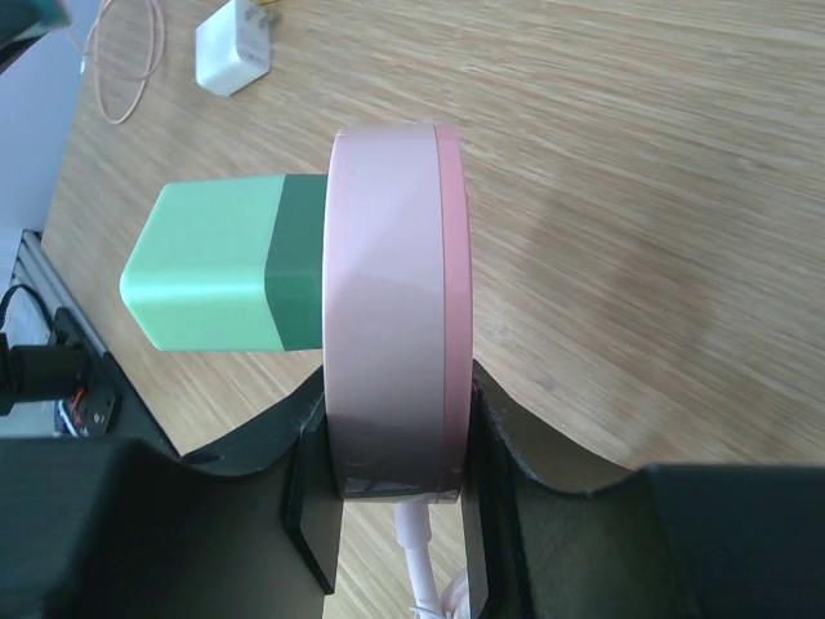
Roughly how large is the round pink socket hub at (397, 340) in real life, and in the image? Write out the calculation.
Real span ≈ 8.1 cm
Edge pixels: (397, 127), (397, 498)
Span in the image = 498 - 127 = 371 px
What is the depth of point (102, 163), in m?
0.584
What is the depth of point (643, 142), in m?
0.225
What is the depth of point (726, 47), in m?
0.207
